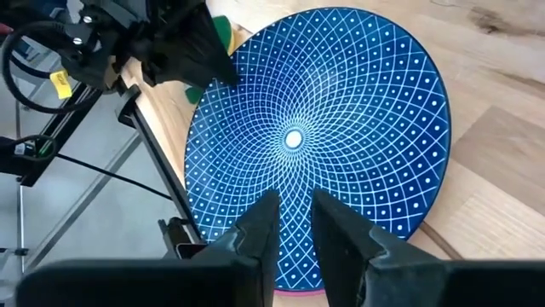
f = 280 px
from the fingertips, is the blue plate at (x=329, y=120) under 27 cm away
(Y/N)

Y

